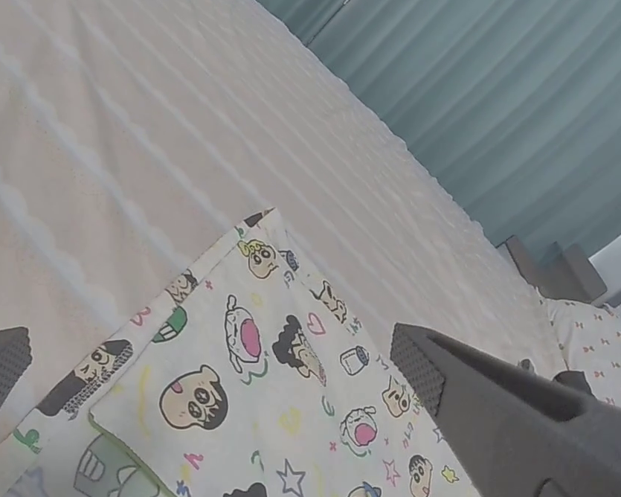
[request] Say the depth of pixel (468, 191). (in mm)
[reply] 1640mm
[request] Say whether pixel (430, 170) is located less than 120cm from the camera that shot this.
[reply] no
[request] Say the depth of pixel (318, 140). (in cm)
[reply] 66.5cm
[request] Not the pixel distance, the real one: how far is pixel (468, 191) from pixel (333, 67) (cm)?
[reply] 77.8cm
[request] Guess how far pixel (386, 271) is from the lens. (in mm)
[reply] 565mm
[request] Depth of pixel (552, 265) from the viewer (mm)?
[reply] 1849mm
